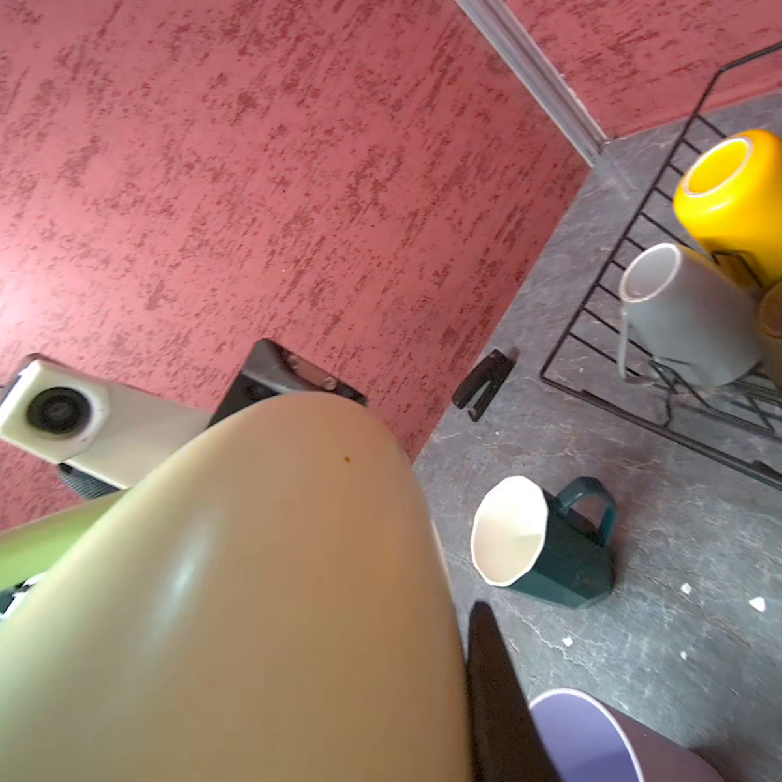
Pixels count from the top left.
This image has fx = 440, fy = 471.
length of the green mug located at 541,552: 12 centimetres.
